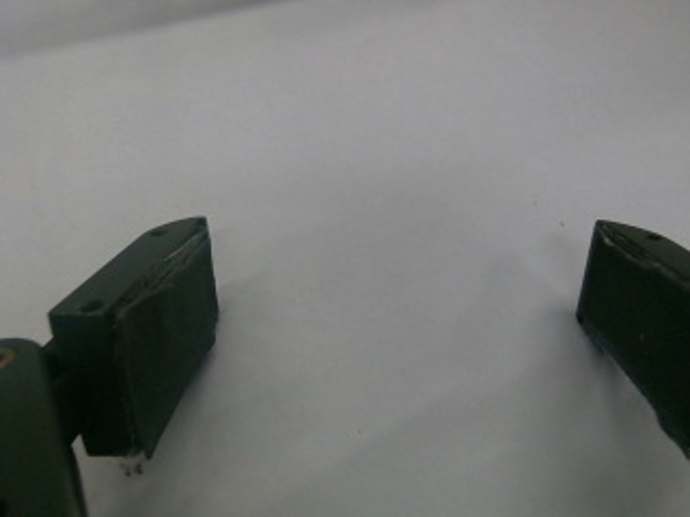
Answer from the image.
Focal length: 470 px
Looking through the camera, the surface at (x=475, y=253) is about 116 mm away.
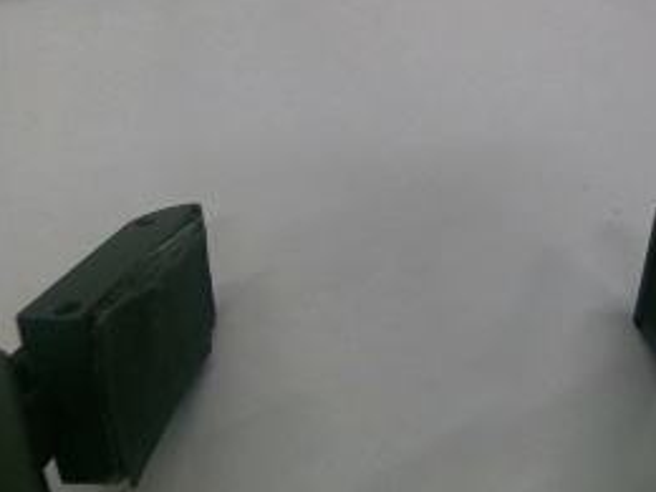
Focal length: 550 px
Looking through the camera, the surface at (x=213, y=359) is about 105 mm away.
